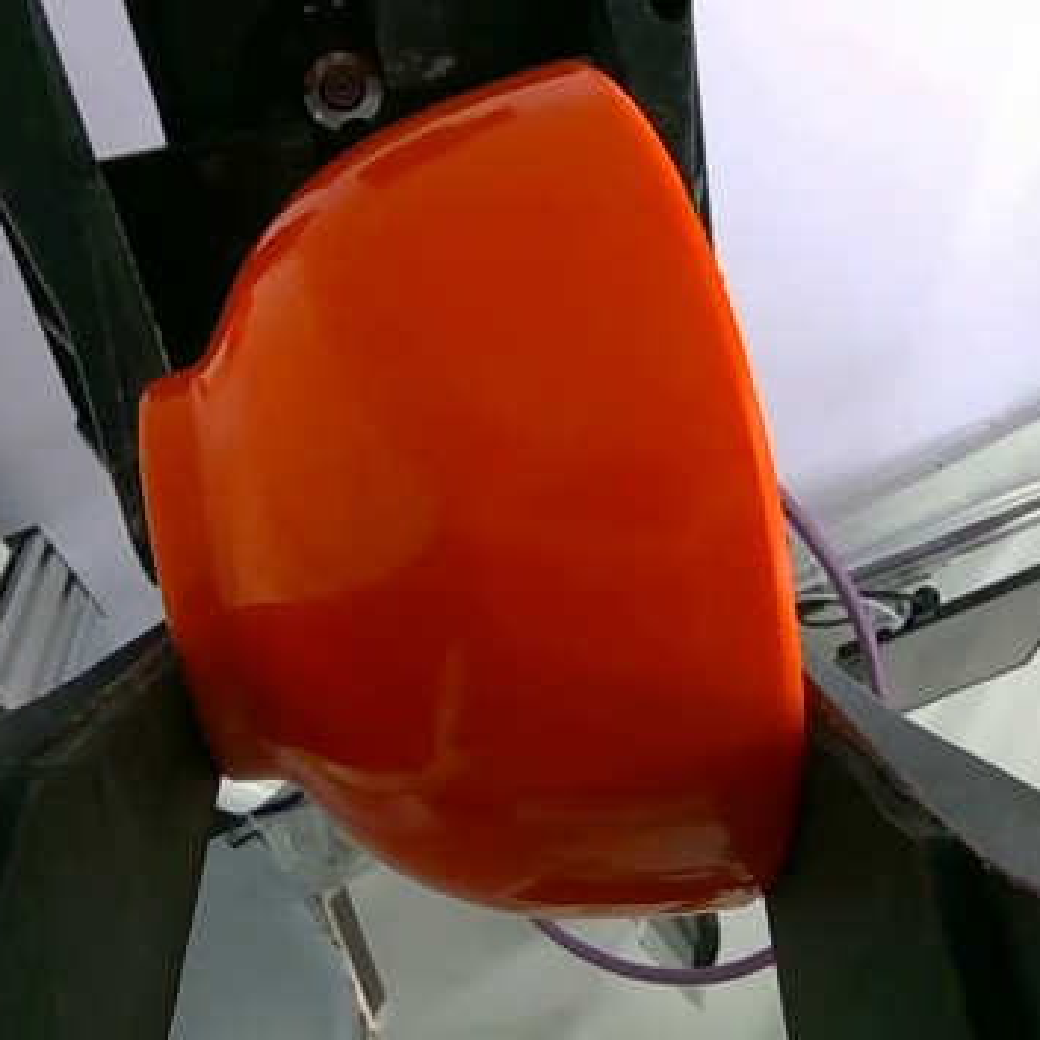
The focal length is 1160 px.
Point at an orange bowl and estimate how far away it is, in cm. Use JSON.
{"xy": [465, 518], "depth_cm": 10.7}
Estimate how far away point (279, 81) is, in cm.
23.2
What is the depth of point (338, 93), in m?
0.23
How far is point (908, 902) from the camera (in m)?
0.08
